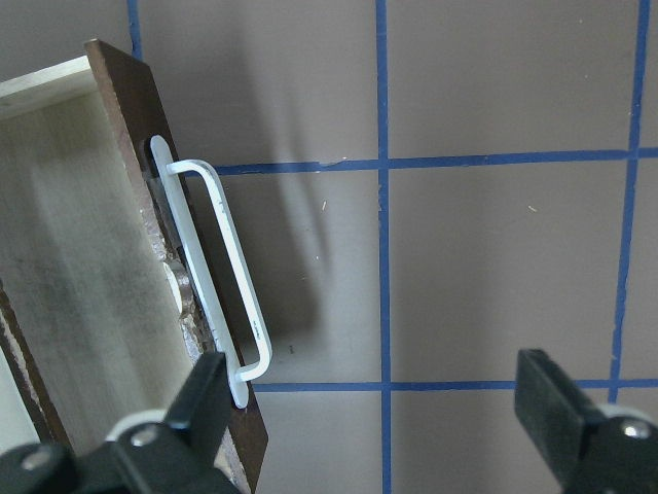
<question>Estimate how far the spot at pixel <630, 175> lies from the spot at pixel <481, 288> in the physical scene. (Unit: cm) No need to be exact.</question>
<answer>18 cm.</answer>
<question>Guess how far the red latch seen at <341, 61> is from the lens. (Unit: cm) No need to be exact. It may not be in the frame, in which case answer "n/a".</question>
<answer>n/a</answer>
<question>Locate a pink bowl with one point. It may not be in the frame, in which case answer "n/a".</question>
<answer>n/a</answer>
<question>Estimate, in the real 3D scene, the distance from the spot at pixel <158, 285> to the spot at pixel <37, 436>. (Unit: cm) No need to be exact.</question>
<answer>15 cm.</answer>
